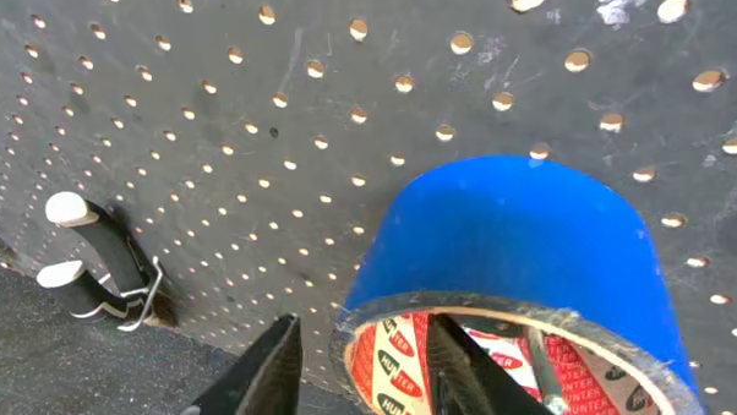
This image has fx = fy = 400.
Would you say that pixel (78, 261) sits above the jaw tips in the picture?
Yes.
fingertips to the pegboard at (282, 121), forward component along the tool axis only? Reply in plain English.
2.1 inches in the pointing direction.
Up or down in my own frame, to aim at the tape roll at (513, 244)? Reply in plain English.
Up, as the camera sees it.
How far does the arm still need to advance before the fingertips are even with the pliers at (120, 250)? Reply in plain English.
4.3 inches forward.
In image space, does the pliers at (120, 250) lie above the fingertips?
Yes.
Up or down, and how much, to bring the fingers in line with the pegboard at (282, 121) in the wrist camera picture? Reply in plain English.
Nudge it 1.3 inches up.
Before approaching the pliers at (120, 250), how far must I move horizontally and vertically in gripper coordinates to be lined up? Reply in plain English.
Move 5.5 inches left and 2.3 inches down.
